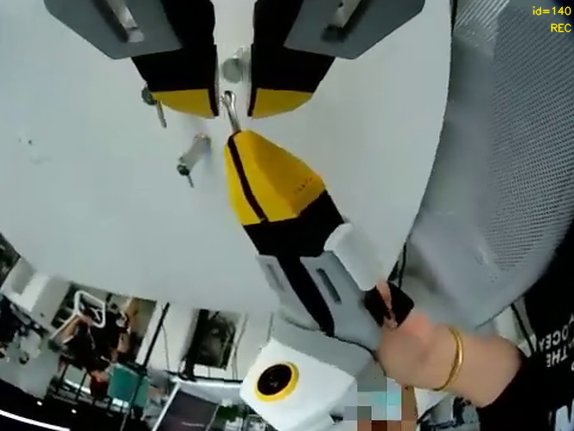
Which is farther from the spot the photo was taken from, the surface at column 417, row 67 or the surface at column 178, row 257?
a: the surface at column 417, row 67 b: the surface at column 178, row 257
b
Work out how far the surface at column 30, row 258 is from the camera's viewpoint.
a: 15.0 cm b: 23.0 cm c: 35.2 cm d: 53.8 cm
d
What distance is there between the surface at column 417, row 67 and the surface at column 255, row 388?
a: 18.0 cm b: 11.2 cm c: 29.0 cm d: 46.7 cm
c
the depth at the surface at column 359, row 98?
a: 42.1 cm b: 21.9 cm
b
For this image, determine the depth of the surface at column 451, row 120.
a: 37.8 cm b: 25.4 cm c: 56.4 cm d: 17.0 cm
b
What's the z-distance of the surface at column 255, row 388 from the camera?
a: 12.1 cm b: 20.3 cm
a
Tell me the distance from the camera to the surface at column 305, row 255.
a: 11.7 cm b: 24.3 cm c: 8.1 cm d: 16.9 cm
a
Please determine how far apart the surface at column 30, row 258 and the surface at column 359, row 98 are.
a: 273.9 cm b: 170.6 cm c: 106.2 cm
c
